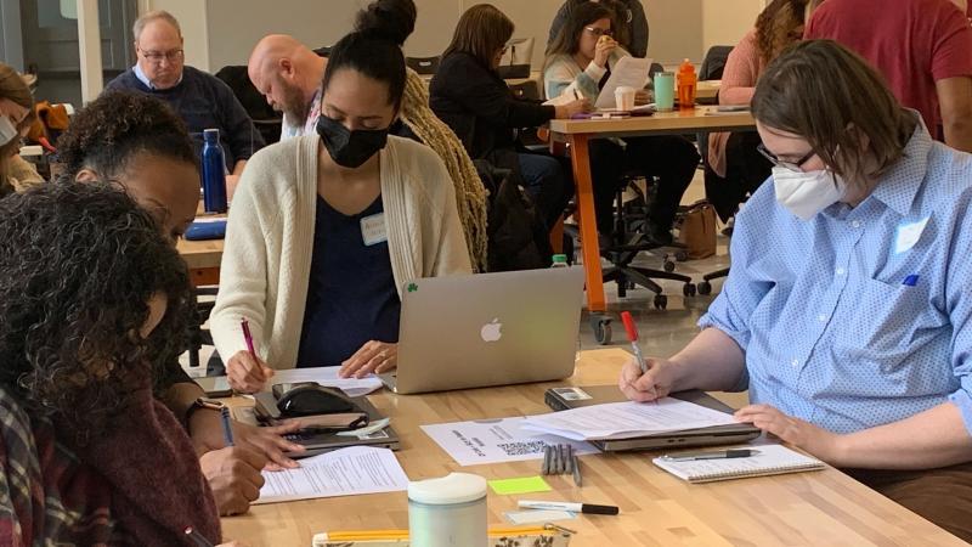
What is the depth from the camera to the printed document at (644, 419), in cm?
187.1
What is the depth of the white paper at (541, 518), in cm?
153.7
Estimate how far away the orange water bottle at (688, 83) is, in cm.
585.9
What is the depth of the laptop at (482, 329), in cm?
209.6
